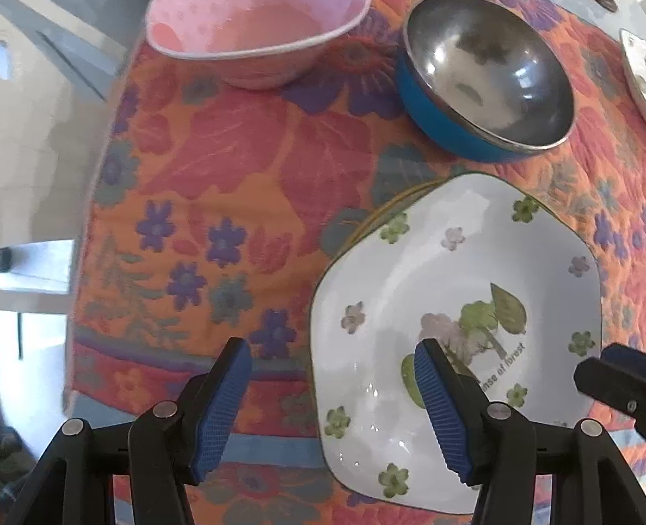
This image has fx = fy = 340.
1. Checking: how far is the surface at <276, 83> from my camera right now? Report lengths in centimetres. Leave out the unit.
18.8
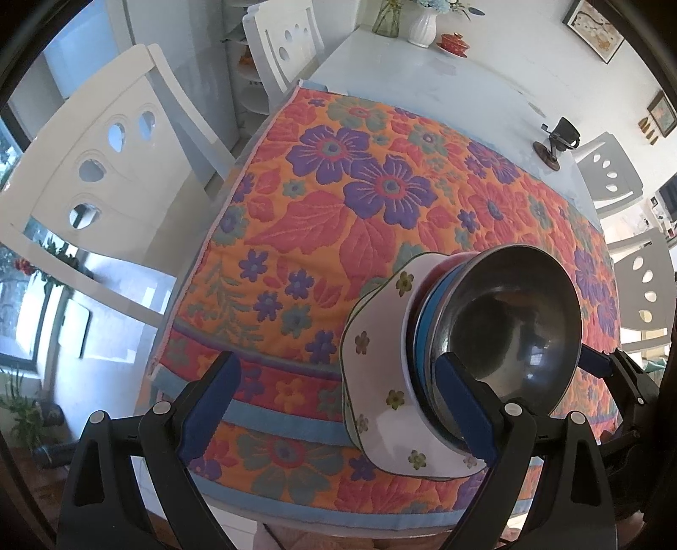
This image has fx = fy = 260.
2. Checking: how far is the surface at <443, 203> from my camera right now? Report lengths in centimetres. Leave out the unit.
29.0
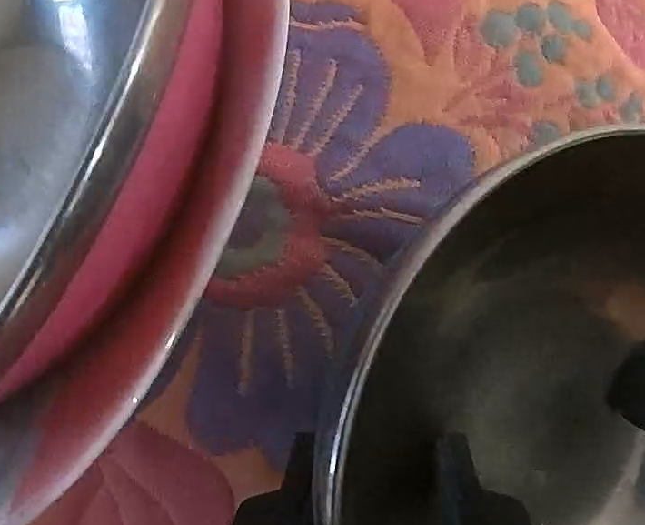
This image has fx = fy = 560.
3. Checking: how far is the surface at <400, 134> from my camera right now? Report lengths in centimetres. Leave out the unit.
13.4
